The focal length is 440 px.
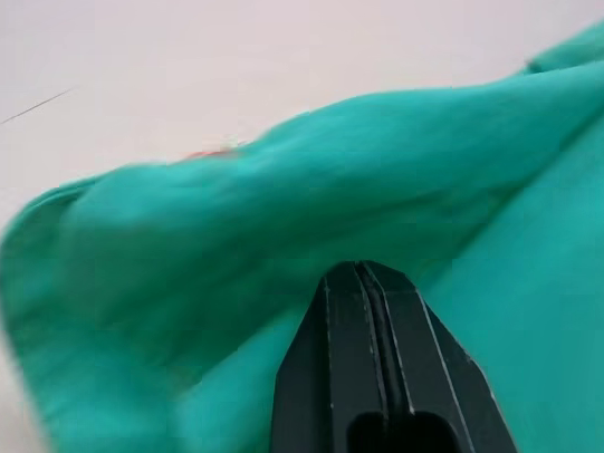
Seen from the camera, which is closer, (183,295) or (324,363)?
(324,363)

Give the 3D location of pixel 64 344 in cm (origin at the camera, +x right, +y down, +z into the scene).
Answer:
(-4.9, 2.4, 9.0)

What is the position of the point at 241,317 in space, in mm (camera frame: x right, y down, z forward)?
(-12, 19, 90)

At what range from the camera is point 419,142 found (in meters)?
0.094

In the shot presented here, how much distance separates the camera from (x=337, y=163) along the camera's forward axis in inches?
3.46

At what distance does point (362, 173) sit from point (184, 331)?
0.159ft

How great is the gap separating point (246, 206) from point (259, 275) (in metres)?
0.014

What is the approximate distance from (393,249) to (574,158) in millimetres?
53

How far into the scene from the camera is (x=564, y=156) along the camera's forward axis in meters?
0.106

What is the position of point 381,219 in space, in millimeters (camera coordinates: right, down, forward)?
(17, -1, 92)

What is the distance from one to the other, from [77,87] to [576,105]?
0.880 feet

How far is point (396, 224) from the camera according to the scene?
9.3cm

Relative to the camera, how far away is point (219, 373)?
0.279 ft

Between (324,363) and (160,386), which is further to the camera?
(160,386)

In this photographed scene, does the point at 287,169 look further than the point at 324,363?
Yes

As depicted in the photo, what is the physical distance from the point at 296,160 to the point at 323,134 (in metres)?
0.010

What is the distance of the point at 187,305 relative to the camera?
90 millimetres

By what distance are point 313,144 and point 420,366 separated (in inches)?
1.93

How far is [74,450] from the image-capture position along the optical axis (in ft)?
0.269

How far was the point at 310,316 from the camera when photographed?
0.241 feet

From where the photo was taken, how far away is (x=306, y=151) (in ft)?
0.292
